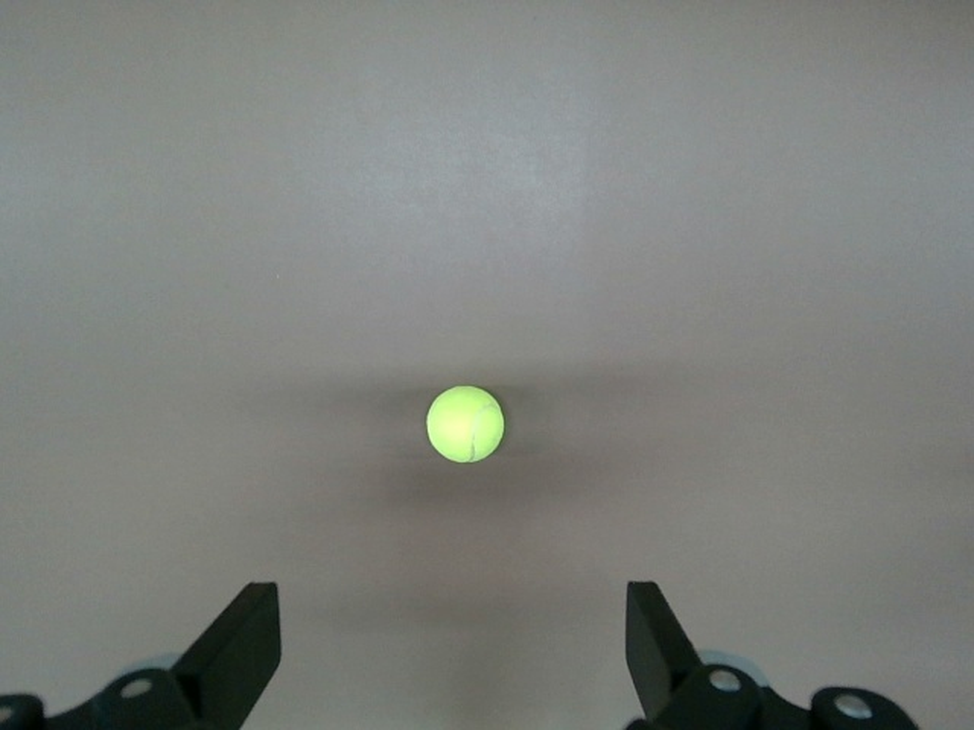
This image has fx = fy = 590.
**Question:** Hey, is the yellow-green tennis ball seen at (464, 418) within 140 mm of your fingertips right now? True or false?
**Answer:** False

